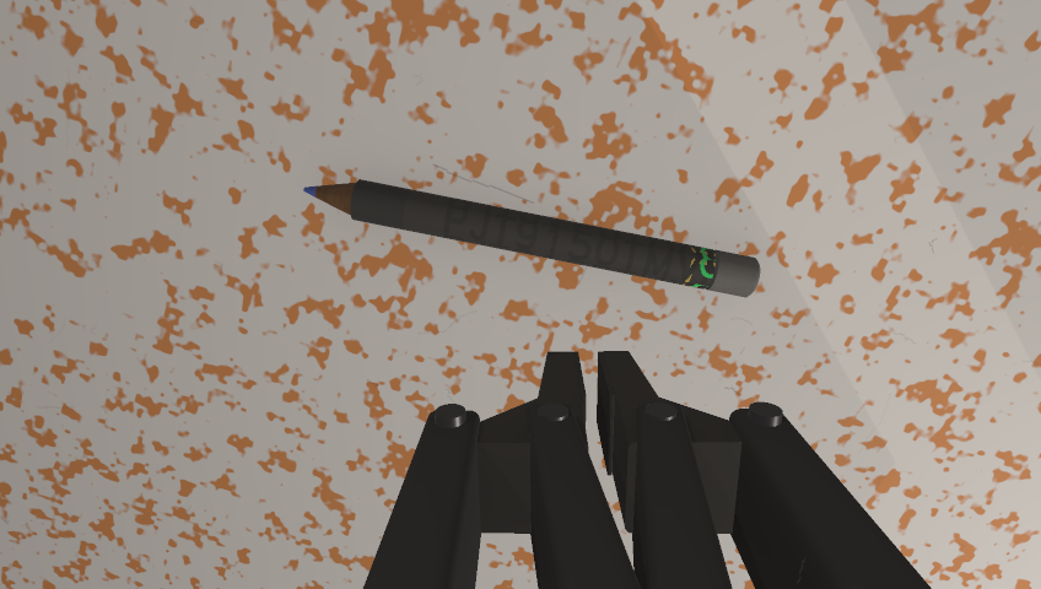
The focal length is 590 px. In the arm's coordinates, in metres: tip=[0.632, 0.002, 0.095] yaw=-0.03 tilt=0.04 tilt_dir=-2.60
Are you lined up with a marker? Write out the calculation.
Marker: pixel (543, 236)
Spot straight below the gripper: (575, 277)
Gap right in the picture ≈ -0.010 m
Gap up in the picture ≈ 0.017 m
Picture right, in the arm's axes = (cos(yaw), sin(yaw)) = (cos(-0.03), sin(-0.03)) = (1.000, -0.030)
Picture up, in the arm's axes = (-sin(yaw), cos(yaw)) = (0.030, 1.000)
Move = gap right × picture right + gap up × picture up = -0.010 × (1.000, -0.030) + 0.017 × (0.030, 1.000) = (-0.009, 0.017) m
Goal = tip + move = (0.632, 0.002) + (-0.009, 0.017) = (0.623, 0.019) m
Length of the move = √((-0.009)² + 0.017²) = 0.019 m
Lined up (within 0.02 m)? 0.019 < 0.02, so yes
